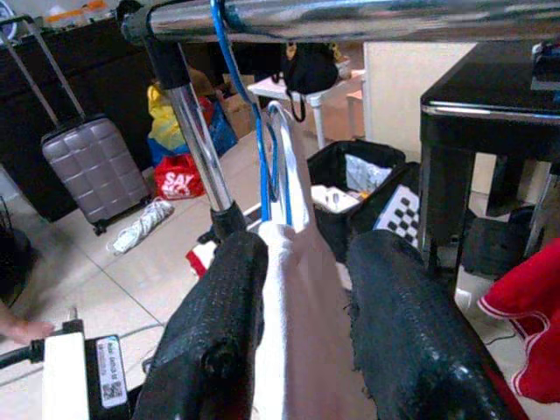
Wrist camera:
**How far is the surface at (178,28) beyond the surface at (229,277) as seen from the camera?**
153 millimeters.

**How far is the surface at (462,171) beyond the surface at (367,329) as seen from the camera?**
505 millimeters.

**If I'm looking through this camera, how far away is the surface at (397,325)?**
65 millimeters.

**How far is the surface at (409,320) from where the picture was taken?**
63 millimeters.

**Distance of the surface at (370,260) from the lens?**
84 millimeters.

**How far is the surface at (229,277) from the surface at (397,325)?**
34 millimeters.

